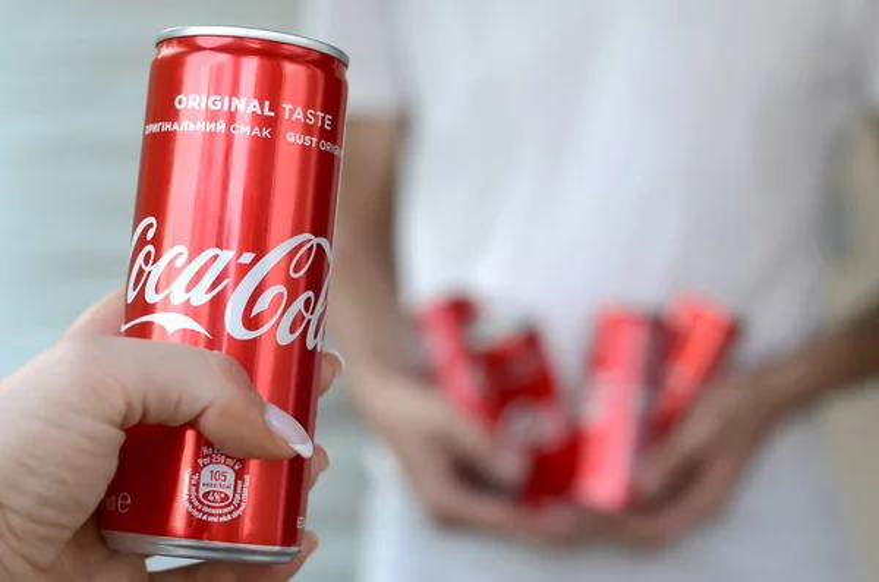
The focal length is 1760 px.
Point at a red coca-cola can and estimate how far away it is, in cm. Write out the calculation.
Position in the image: (232, 277)
Opposite edges: (205, 559), (254, 31)
Apparent span = sqrt((254 - 205)^2 + (559 - 31)^2) = 530 px
Real span: about 14.0 cm
Depth = focal length * real span / apparent span = 1760 * 14.0 / 530 = 46.5 cm
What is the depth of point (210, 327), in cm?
46.3
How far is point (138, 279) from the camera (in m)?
0.472
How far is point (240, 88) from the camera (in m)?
0.465
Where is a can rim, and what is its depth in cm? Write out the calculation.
Position in the image: (257, 35)
Opposite edges: (161, 31), (346, 53)
Apparent span = sqrt((346 - 161)^2 + (53 - 31)^2) = 186 px
Real span: about 5.0 cm
Depth = focal length * real span / apparent span = 1760 * 5.0 / 186 = 47.3 cm
